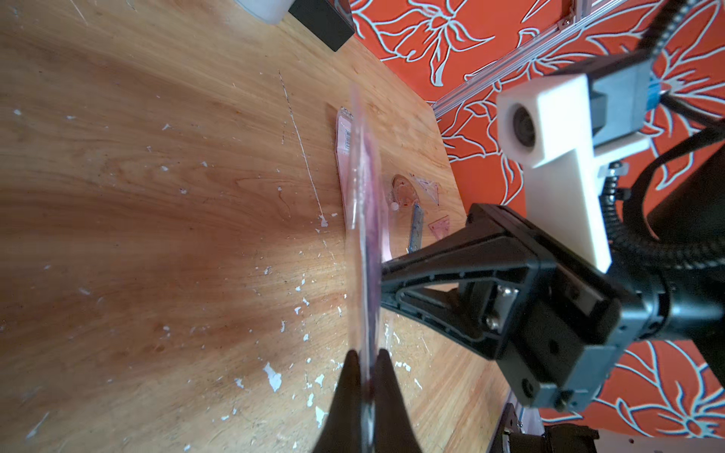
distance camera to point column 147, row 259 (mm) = 153
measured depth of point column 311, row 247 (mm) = 253
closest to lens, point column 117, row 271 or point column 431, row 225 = point column 117, row 271
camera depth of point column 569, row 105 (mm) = 100
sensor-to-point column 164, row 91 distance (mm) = 191
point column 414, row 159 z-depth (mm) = 543
